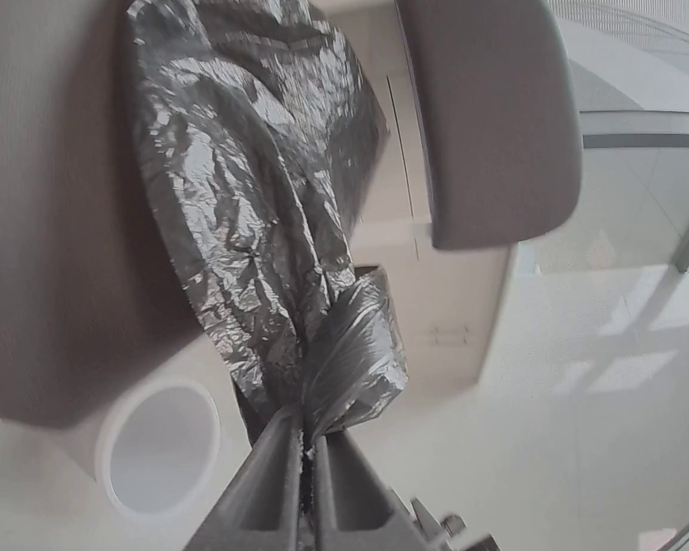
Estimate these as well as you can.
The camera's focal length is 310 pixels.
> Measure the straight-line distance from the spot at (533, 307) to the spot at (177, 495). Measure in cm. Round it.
158 cm.
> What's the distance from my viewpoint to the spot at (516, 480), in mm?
985 mm.
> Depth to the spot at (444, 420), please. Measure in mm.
1218 mm.
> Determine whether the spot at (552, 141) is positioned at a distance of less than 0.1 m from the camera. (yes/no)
No.
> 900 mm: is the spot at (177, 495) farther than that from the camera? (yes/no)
No.
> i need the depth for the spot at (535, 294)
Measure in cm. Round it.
146 cm.
